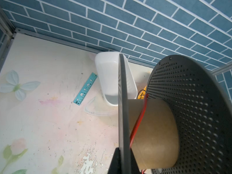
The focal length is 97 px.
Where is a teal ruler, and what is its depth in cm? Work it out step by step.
Location: (86, 88)
Endpoints: (76, 103), (94, 73)
Apparent size = sqrt((94 - 76)^2 + (103 - 73)^2) = 35 px
Real size: about 15.8 cm
Depth = focal length * real size / apparent size = 97 * 15.8 / 35 = 43.8 cm
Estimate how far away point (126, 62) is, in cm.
49.3
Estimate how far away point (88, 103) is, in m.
0.434
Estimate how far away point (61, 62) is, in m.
0.441
